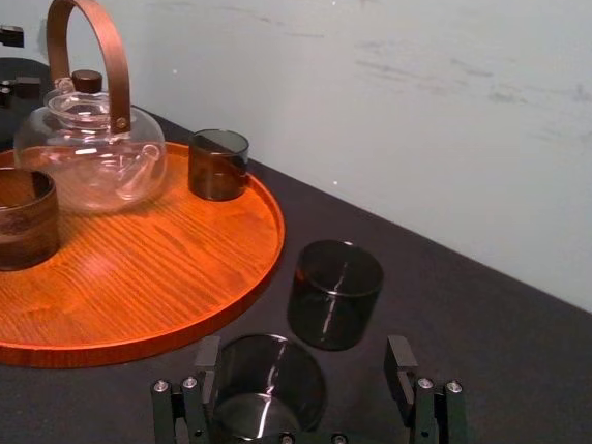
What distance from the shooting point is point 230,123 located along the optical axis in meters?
0.593

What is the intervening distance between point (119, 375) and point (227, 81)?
0.428 meters

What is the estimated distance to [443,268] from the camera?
0.434 m

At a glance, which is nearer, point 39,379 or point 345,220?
point 39,379

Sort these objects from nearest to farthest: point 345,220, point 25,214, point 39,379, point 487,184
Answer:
1. point 39,379
2. point 25,214
3. point 487,184
4. point 345,220

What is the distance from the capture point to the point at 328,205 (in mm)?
507

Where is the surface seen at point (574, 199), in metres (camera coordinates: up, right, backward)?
(0.022, 0.273, -0.400)

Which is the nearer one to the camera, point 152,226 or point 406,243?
point 152,226

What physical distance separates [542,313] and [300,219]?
0.263 meters

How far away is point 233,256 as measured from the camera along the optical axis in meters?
0.382

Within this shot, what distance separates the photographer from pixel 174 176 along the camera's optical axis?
1.608 ft

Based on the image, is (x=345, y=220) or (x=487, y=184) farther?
(x=345, y=220)

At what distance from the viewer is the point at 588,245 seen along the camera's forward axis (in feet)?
1.337

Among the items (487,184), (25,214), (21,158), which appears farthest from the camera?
(487,184)

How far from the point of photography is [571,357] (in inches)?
13.86

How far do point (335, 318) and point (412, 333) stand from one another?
3.44 inches

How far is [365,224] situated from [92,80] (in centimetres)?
32.3

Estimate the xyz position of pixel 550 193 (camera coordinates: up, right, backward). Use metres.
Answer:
(0.029, 0.254, -0.409)

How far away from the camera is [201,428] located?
0.461 ft

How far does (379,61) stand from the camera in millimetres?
450

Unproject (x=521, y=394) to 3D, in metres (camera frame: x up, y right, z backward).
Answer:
(-0.131, 0.171, -0.308)

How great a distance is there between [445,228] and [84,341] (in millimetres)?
385

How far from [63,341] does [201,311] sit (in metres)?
0.096
